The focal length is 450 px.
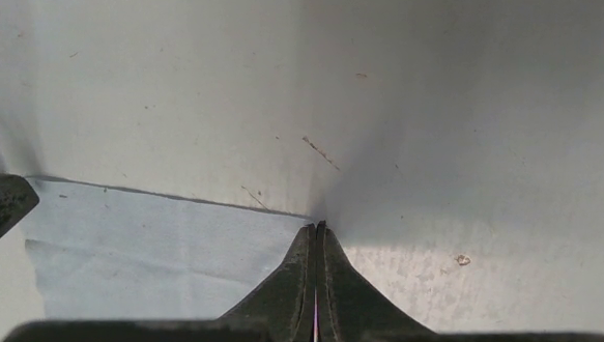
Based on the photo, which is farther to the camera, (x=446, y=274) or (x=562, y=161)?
(x=446, y=274)

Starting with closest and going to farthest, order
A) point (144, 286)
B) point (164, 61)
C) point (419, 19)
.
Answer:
point (419, 19)
point (164, 61)
point (144, 286)

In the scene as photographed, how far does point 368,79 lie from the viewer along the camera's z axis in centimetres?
12.9

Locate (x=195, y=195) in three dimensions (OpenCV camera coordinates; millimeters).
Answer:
(-37, 9, 158)

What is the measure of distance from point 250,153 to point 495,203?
0.078m

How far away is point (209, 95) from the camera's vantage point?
143 millimetres

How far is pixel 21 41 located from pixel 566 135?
17.3 centimetres

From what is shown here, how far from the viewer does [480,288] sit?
14.4cm

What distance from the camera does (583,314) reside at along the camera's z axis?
0.454ft

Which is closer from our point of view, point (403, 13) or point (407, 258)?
point (403, 13)

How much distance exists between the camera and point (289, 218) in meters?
0.155

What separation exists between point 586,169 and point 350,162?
2.66 inches

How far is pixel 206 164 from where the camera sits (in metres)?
0.153

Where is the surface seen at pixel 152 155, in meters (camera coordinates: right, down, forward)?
(-0.051, -0.005, 0.157)

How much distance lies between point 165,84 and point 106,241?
0.072 meters

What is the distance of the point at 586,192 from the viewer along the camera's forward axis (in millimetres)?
125

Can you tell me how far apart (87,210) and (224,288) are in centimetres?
6.0

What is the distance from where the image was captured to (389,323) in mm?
73

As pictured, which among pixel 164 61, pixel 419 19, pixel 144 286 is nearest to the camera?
pixel 419 19

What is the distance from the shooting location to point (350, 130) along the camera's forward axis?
0.445ft

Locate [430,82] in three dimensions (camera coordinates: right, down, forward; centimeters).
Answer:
(3.6, -2.5, 12.5)

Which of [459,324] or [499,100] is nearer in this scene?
[499,100]

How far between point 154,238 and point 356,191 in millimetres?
80
